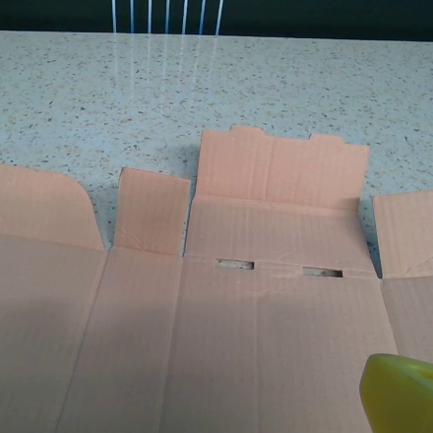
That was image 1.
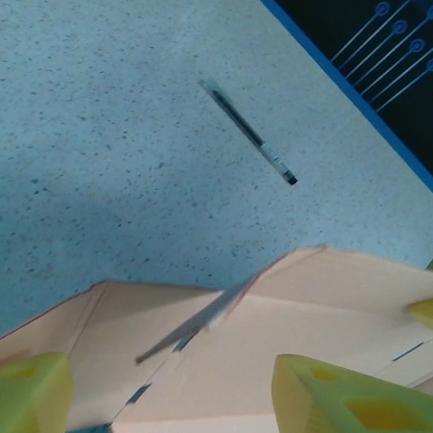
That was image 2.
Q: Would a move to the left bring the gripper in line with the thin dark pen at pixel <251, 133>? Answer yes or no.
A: No.
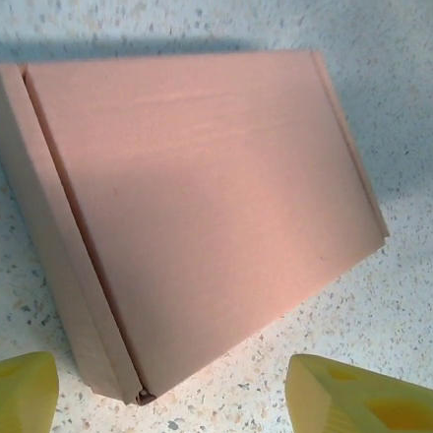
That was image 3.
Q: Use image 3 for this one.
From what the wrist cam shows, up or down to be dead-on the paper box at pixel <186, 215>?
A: In my own camera frame, to point at the paper box at pixel <186, 215> I have to go up.
